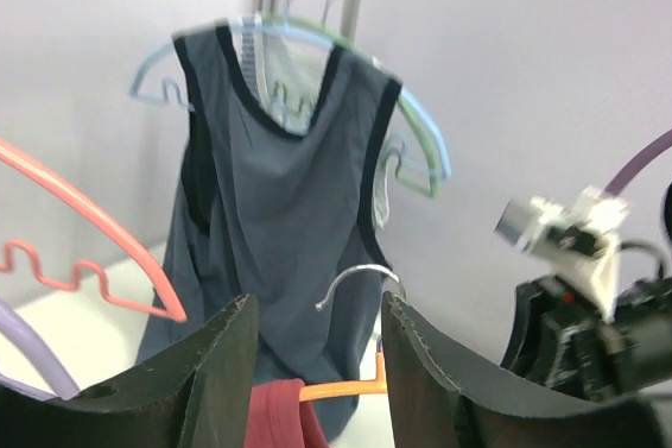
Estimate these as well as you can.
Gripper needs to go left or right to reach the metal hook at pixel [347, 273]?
Measured against the claw, the metal hook at pixel [347, 273] lies right.

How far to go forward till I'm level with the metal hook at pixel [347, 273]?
The forward offset of the metal hook at pixel [347, 273] from the gripper's fingertips along the gripper's pointing direction is 0.261 metres.

